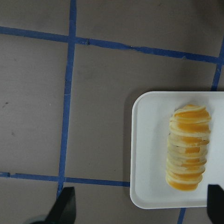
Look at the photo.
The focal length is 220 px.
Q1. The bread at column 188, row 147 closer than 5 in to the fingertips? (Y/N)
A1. N

